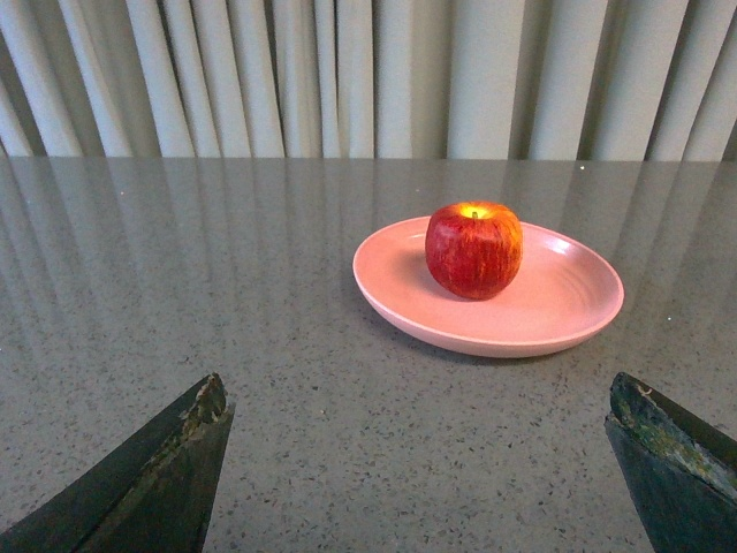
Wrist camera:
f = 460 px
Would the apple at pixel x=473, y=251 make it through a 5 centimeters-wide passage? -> No
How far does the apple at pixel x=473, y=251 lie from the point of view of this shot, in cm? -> Approx. 31.0 centimeters
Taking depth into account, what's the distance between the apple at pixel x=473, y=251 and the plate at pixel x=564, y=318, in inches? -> Approx. 3.3 inches
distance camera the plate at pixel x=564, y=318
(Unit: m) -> Approx. 0.326 meters
